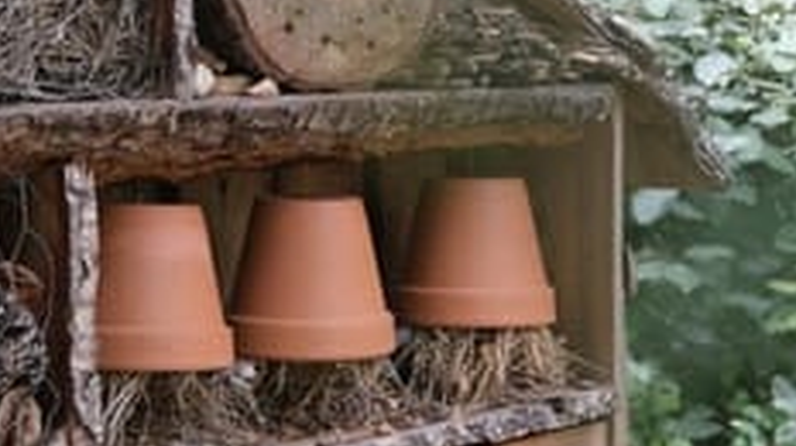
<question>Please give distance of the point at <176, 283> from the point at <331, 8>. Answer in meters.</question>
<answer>Estimated: 0.19 m.</answer>
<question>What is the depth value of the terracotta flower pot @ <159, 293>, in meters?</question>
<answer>I'd estimate 2.11 m.</answer>
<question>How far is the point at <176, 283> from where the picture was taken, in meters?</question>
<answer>Approximately 2.11 m.</answer>
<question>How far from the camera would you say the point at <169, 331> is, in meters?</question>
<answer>Maybe 2.09 m.</answer>
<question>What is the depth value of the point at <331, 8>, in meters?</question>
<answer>Its depth is about 2.10 m.</answer>
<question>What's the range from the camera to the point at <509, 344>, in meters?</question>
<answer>Roughly 2.29 m.</answer>
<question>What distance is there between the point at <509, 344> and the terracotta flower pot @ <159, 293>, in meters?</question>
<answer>It's about 0.28 m.</answer>
